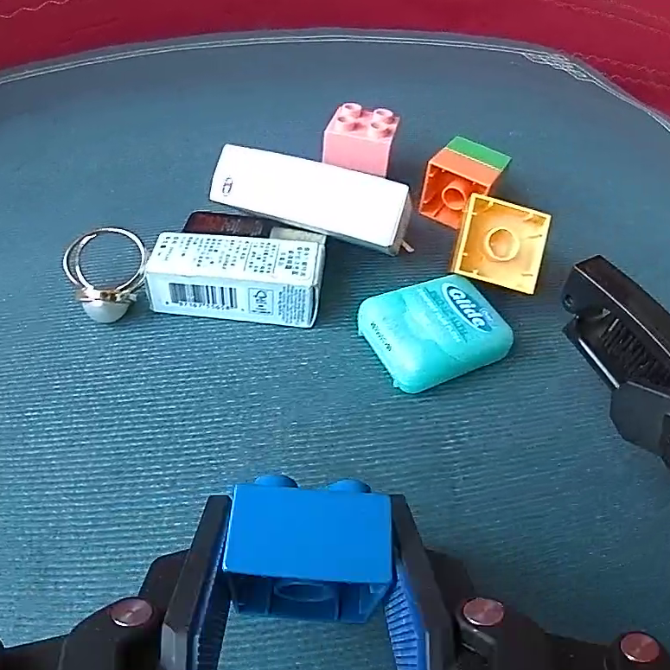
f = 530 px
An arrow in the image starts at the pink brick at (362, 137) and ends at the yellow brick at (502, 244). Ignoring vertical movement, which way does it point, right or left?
right
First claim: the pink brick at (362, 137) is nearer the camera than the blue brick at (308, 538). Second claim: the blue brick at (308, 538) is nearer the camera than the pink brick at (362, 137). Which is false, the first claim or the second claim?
the first claim
